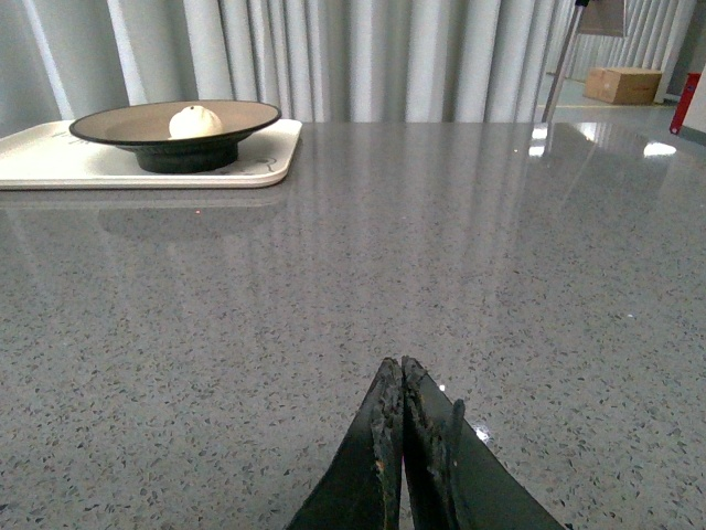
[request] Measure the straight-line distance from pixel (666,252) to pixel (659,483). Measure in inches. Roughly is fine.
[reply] 9
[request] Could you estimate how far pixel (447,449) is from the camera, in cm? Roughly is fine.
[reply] 7
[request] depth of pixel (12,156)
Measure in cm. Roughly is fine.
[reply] 52
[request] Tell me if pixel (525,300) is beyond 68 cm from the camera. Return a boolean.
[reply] false
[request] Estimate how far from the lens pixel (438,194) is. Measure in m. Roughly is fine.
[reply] 0.44
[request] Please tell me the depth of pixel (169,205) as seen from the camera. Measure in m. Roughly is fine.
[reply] 0.40
